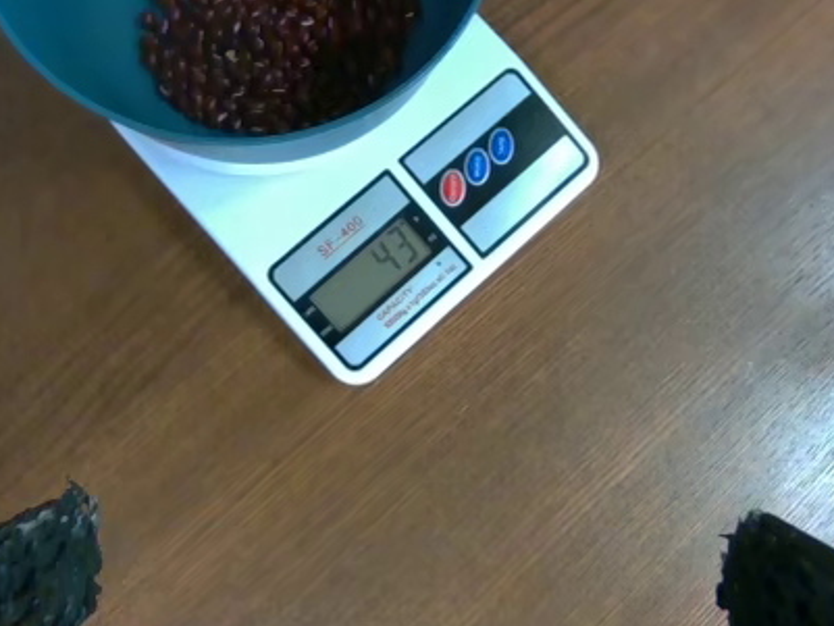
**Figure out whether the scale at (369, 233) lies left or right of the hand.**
Left

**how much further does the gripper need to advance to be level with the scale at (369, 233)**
~20 cm

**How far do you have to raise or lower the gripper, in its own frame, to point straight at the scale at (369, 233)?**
Down: 3 cm

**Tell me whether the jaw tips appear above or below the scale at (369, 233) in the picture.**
Below

